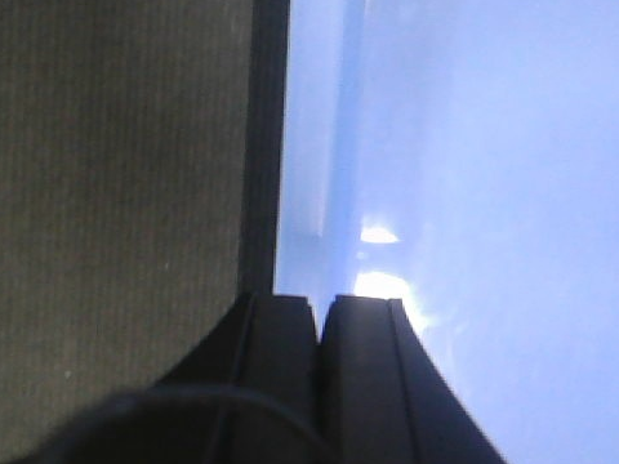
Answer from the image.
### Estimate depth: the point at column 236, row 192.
Roughly 19.7 centimeters from the viewpoint.

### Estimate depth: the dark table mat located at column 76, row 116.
Roughly 19.1 centimeters from the viewpoint.

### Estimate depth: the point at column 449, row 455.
Roughly 7.2 centimeters from the viewpoint.

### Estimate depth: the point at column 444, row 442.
Roughly 7.4 centimeters from the viewpoint.

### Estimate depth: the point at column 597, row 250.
Roughly 20.3 centimeters from the viewpoint.

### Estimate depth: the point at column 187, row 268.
Roughly 19.8 centimeters from the viewpoint.

